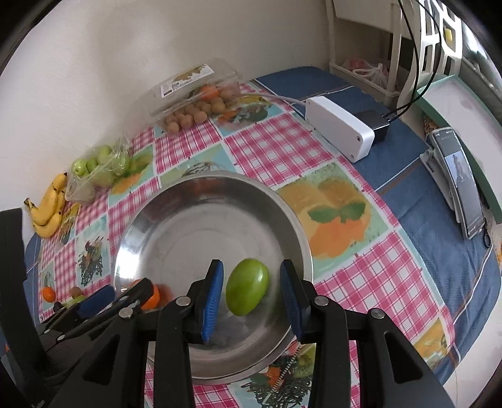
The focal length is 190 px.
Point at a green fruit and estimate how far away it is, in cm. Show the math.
Location: (248, 279)
Endpoints: (229, 275), (262, 298)
Size in the image = sqrt((262 - 229)^2 + (298 - 275)^2) = 40 px
Actual size ≈ 3.6 cm
Distance = focal length * actual size / size in the image = 190 * 3.6 / 40 = 17.1 cm
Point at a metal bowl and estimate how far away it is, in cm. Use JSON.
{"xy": [223, 216], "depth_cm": 23.6}
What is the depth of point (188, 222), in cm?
24.3
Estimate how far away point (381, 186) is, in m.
0.21
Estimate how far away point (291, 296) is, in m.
0.09
